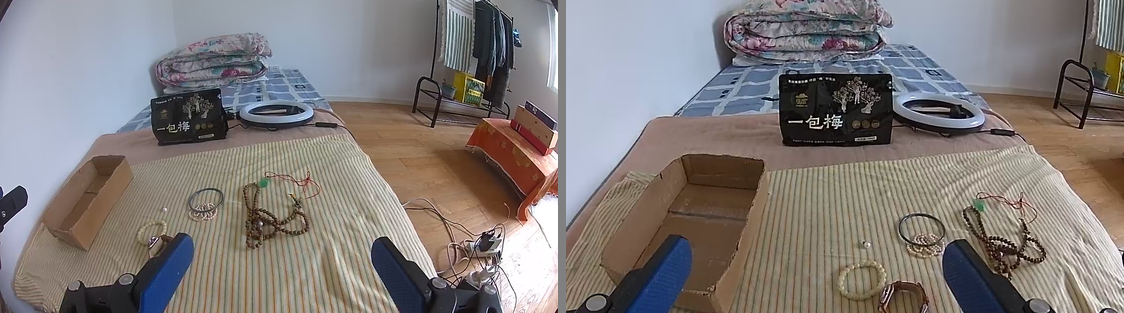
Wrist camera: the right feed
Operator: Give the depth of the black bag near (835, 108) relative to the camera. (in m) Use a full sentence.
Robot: In camera coordinates, the black bag near (835, 108) has a depth of 0.630m.
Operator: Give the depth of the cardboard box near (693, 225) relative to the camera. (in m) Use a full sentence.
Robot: In camera coordinates, the cardboard box near (693, 225) has a depth of 0.440m.
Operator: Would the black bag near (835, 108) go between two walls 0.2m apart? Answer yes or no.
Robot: yes
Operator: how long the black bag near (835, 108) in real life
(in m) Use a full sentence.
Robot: The maximum extent of the black bag near (835, 108) is roughly 0.238m.
